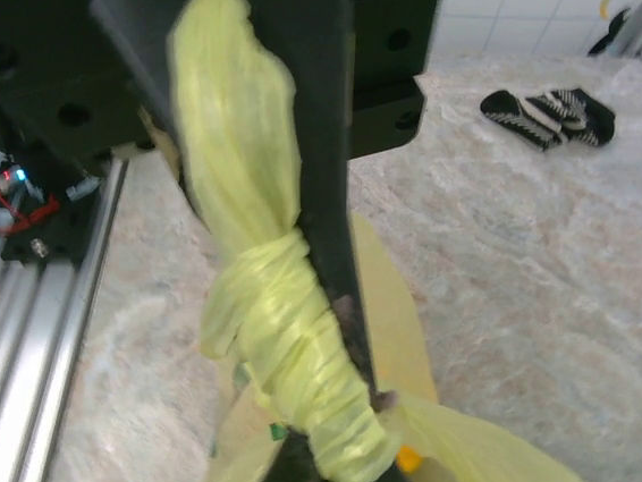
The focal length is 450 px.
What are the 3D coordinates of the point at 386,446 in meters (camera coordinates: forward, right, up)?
(0.065, 0.010, -0.031)

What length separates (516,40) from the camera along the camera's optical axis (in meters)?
0.701

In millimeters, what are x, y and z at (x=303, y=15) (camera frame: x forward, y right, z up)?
(73, -3, 37)

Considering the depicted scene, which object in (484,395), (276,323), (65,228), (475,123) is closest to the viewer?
(276,323)

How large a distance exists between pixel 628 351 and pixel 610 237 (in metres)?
0.129

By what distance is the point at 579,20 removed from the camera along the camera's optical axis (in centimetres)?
68.4

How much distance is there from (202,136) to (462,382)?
340 millimetres

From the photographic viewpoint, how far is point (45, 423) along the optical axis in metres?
0.312

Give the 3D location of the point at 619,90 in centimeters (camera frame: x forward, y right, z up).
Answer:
(61.7, 41.7, 21.1)

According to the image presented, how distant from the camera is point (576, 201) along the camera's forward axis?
48.2cm

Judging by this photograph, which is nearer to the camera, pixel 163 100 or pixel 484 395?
pixel 163 100

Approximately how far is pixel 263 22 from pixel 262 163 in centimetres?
2.5

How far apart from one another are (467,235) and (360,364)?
39.7 centimetres

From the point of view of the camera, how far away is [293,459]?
6.4 centimetres

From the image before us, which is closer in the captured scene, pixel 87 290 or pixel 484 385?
pixel 484 385

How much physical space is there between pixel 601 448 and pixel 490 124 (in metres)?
0.375

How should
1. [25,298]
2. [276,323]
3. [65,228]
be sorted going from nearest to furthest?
[276,323]
[25,298]
[65,228]

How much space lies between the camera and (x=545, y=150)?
1.729 ft

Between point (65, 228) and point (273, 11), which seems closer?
point (273, 11)

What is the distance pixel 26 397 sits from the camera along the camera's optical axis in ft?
1.057

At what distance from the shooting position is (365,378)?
0.073m

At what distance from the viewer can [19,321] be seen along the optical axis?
35.7cm

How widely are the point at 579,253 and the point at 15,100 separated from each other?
474mm
